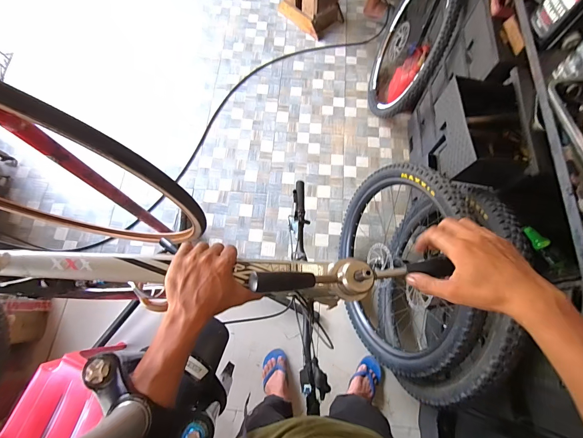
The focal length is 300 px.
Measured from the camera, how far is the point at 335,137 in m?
1.71

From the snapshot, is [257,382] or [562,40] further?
[257,382]

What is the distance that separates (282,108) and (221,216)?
74.2 cm

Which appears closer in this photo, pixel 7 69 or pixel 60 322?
pixel 60 322

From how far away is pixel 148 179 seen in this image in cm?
41.7

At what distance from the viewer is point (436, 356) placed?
88.1 cm

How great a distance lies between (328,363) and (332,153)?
1053mm

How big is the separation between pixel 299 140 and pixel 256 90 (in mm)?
423

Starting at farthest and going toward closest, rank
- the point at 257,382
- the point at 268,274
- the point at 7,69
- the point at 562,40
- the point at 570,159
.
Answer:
the point at 7,69 → the point at 257,382 → the point at 562,40 → the point at 570,159 → the point at 268,274

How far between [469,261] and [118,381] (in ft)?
1.49

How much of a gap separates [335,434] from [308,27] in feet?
6.88

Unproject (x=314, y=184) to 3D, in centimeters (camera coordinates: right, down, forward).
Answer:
(12.1, -18.5, 162.6)

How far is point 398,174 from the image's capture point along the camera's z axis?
1.07 meters

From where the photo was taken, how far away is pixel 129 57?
201.7 cm

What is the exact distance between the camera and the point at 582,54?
0.68 metres

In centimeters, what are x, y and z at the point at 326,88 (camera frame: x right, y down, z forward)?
(21.2, -78.1, 182.8)

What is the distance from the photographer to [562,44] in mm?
805

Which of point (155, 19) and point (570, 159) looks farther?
point (155, 19)

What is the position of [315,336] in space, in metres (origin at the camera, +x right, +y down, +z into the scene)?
(0.108, 0.532, 1.386)

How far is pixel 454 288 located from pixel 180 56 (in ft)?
7.07

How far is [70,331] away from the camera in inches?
55.48

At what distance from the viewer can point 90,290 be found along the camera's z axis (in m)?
0.68

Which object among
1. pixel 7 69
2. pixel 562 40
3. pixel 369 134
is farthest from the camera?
pixel 7 69
